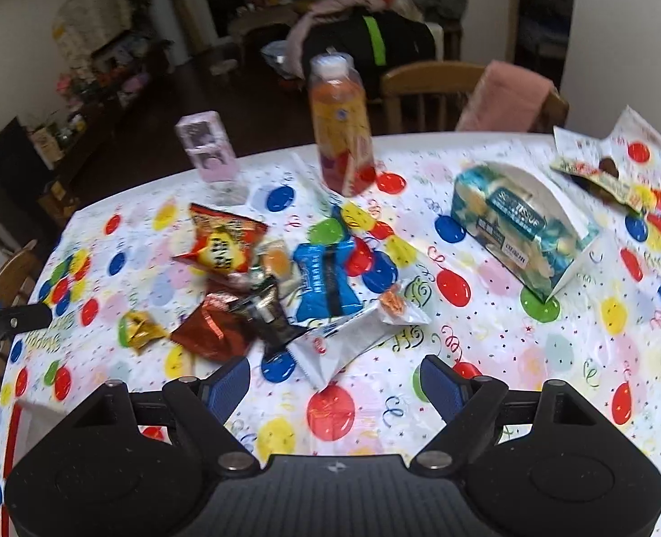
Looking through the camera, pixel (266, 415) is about 29.5 centimeters away.
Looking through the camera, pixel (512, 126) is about 65.3 centimeters away.
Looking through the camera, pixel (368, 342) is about 31.6 centimeters away.
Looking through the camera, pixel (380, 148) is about 50.5 centimeters away.
